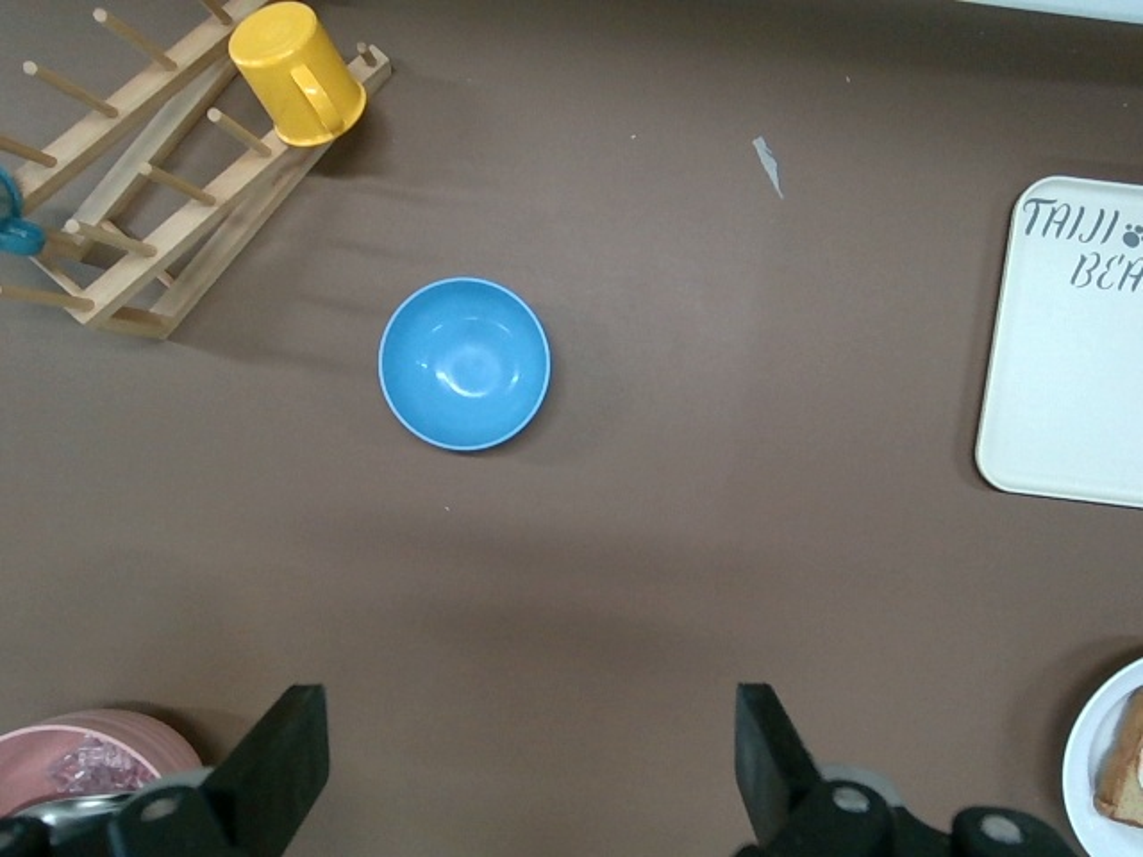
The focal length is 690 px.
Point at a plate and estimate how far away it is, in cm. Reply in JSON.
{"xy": [467, 356], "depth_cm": 57.4}
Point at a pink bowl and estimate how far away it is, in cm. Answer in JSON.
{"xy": [29, 748], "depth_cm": 55.3}
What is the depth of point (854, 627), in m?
0.596
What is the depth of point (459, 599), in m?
0.600
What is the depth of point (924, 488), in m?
0.588
